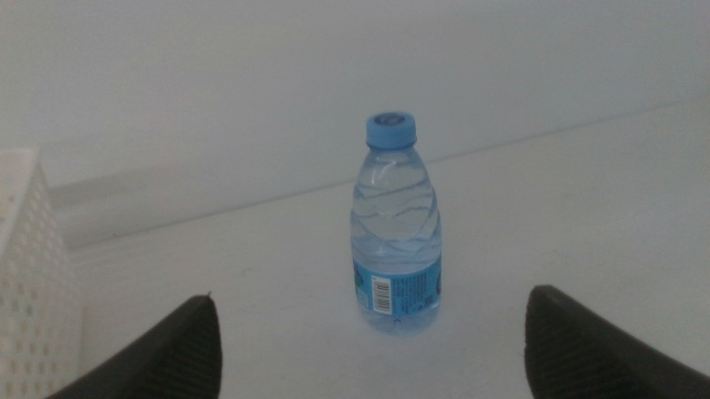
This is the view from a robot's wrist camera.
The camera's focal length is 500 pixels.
- Relative to my gripper, is the white perforated plastic dustbin on the left or the right?
- left
- How far forward must the end effector still travel before its fingertips draw level with the white perforated plastic dustbin?
- 17.0 cm
